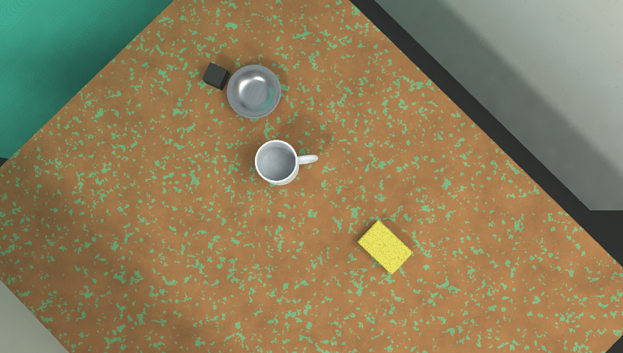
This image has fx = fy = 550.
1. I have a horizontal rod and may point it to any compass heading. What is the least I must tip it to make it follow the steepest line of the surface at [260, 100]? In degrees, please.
0 deg
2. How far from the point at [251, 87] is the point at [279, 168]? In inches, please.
6 inches
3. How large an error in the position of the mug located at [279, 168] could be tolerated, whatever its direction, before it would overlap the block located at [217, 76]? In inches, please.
6 inches
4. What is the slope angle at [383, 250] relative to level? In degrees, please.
0 deg
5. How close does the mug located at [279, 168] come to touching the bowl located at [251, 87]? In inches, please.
2 inches
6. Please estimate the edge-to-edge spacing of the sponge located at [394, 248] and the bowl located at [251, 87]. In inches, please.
11 inches
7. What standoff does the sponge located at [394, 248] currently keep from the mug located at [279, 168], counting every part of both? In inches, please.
6 inches
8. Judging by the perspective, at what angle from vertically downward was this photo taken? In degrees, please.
4 deg
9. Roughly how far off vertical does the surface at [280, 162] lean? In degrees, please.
90 deg
